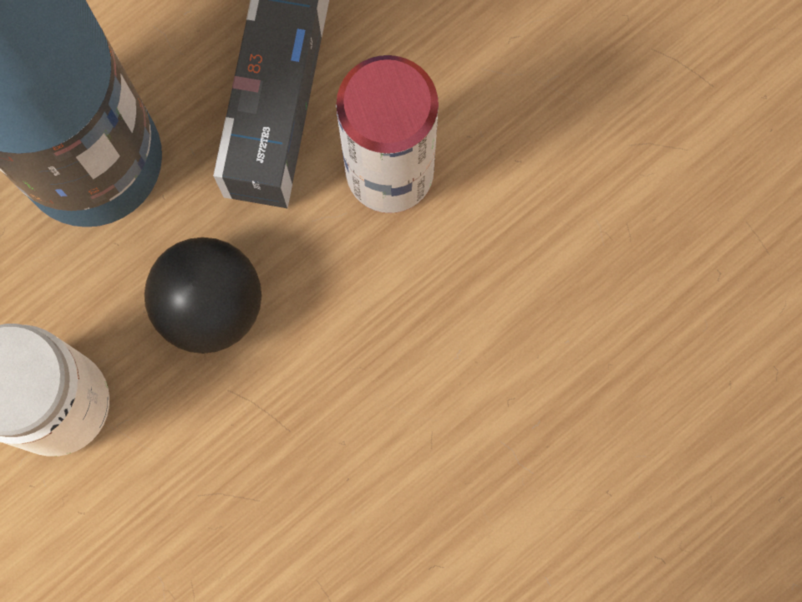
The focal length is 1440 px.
Q: Depth estimate for point 369,176, please. In inches, please. Roughly is fine.
A: Along the camera's viewing axis, point 369,176 is 31in out.
Q: i need the depth for point 261,296
In inches, please. Roughly is fine.
A: Point 261,296 sits 33in from the camera.
Q: From this vantage point, how far off is the ball at 202,295 (inches)? Roughly is fine.
A: Looking through the camera, the ball at 202,295 is about 31in away.
Q: Work out how far the can at 388,132 is from the camera's viewpoint. In inches, please. Roughly is fine.
A: The distance between the lens and the can at 388,132 is 29in.
Q: Say which is nearer to the lens: point 537,297 or point 109,109.
A: Comparing point 537,297 and point 109,109, the smaller distance from the camera belongs to point 109,109.
Q: What depth does the camera see point 302,293 at (inches)? Roughly is fine.
A: Point 302,293 lies at roughly 34in from the camera.
Q: If I'm looking through this camera, how far away is point 368,186 (inches)? Roughly is fine.
A: In this image, the depth of point 368,186 is roughly 32in.
